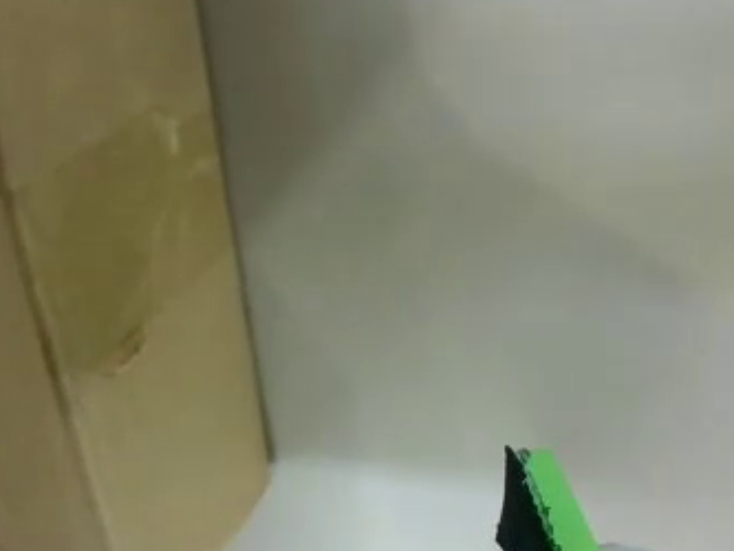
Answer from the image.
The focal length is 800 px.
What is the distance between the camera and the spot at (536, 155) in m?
0.220

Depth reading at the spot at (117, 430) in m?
0.186

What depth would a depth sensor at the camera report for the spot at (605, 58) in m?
0.204

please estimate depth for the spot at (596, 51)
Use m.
0.204

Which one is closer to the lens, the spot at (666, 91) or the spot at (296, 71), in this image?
spot at (666, 91)

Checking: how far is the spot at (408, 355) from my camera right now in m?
0.255

